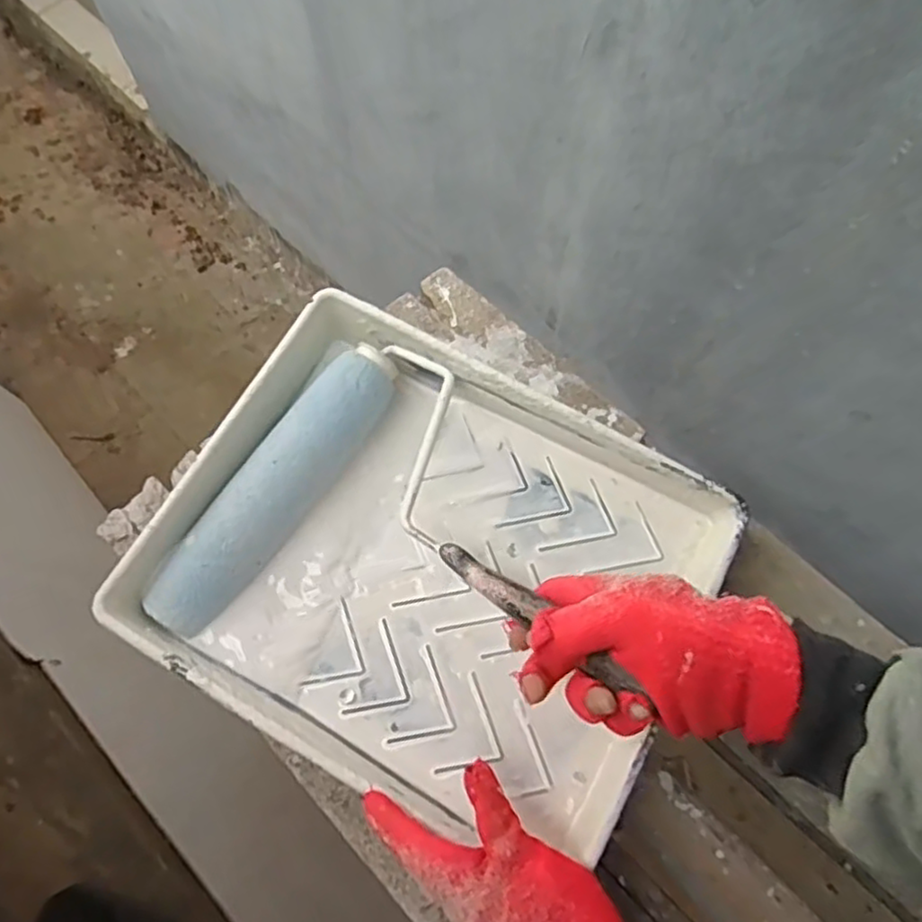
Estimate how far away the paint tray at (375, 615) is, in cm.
47.9
